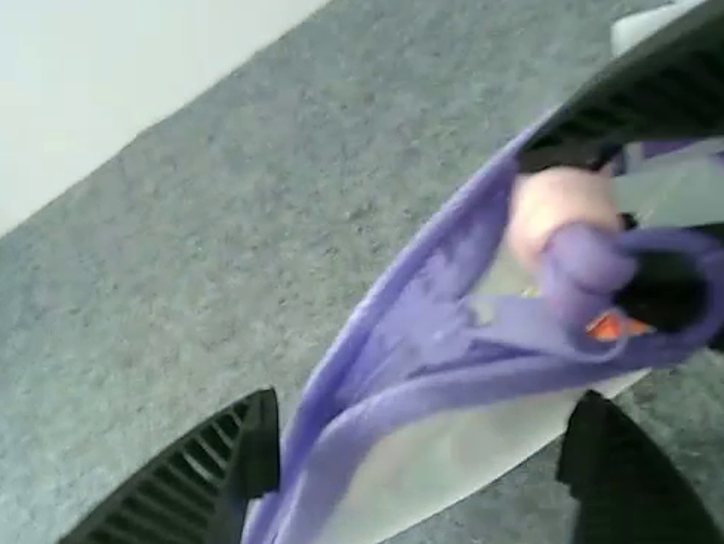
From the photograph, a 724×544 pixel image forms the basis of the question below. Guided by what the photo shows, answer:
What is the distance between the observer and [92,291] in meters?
0.44

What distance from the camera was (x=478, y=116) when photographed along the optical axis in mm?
380

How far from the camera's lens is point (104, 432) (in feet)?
1.25

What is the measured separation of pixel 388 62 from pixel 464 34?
0.05 meters

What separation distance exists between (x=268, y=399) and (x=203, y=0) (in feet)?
1.48

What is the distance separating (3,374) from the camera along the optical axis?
16.99 inches

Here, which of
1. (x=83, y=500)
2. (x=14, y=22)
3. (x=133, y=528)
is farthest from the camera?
(x=14, y=22)

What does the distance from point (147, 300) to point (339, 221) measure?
0.439 ft

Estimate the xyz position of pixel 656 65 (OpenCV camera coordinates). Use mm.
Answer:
(42, -30, 100)

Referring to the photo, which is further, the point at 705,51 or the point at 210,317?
the point at 210,317

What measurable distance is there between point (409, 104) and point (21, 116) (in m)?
0.32

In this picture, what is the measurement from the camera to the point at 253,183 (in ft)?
1.39

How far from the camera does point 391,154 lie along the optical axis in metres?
0.39

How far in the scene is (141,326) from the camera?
1.332 feet

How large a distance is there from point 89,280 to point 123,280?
0.03 meters

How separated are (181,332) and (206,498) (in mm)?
304

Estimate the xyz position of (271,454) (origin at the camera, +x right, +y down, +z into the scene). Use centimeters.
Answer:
(-1.7, 3.4, 12.4)

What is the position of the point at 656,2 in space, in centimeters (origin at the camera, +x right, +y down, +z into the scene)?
(15.7, -14.4, 37.2)

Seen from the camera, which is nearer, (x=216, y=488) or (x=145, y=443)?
(x=216, y=488)

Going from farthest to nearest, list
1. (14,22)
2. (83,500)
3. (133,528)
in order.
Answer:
(14,22)
(83,500)
(133,528)

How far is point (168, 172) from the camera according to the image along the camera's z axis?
0.46 m

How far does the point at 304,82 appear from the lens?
1.454 feet
